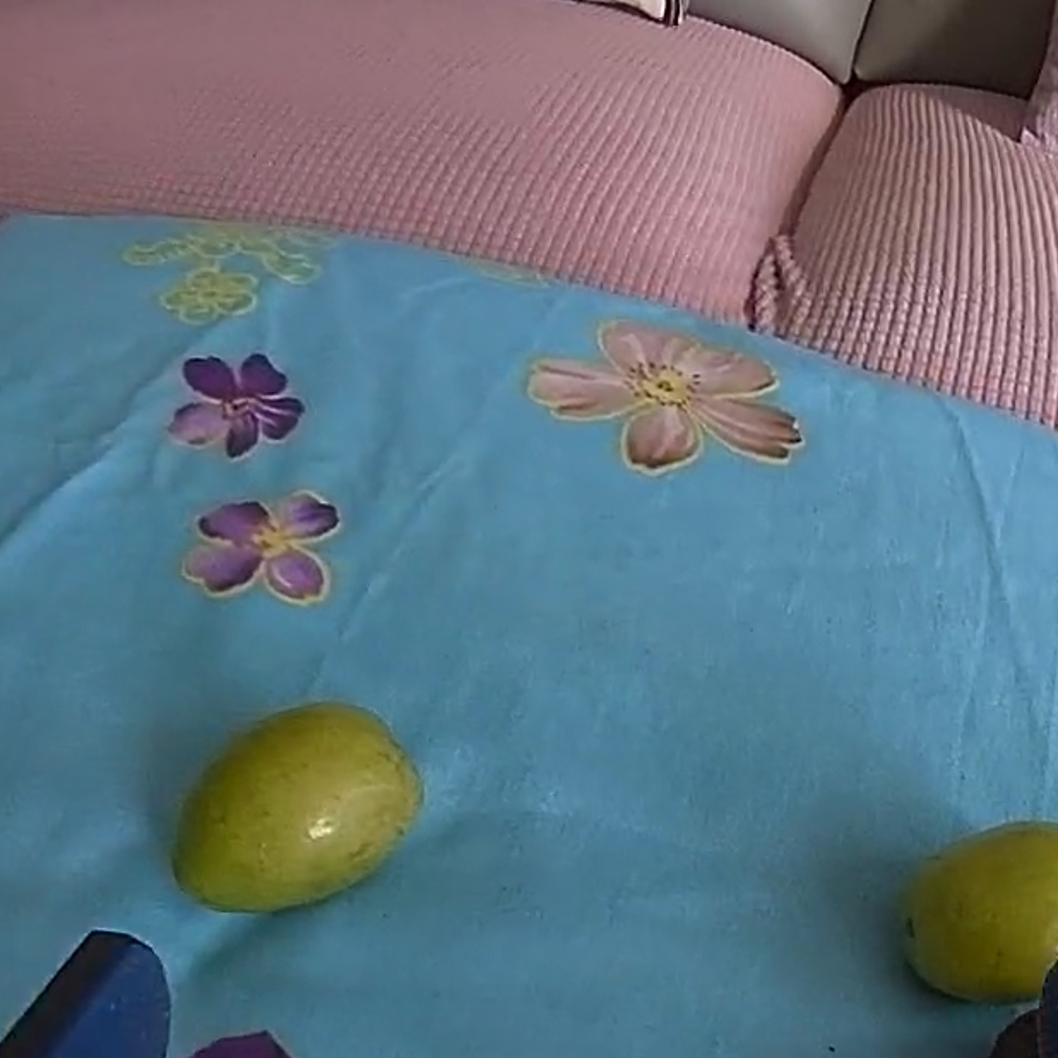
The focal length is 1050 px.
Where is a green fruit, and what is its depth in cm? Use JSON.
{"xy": [305, 798], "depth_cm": 19.0}
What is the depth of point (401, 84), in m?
0.52
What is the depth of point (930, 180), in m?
0.54
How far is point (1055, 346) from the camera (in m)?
0.42
